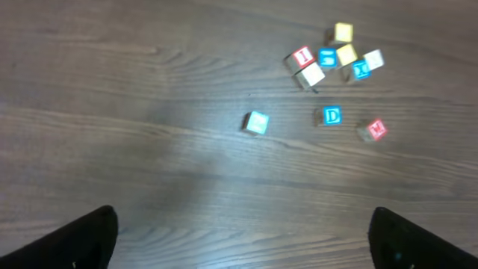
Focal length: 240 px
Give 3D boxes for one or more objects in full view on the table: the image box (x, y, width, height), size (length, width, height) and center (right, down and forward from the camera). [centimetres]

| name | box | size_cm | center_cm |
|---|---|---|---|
| white wooden block | [285, 46, 30, 28] | [3.4, 3.1, 3.1] | [10.4, -12.6, 41.7] |
| white wooden block | [296, 62, 29, 27] | [3.5, 3.2, 3.1] | [12.0, -9.9, 41.9] |

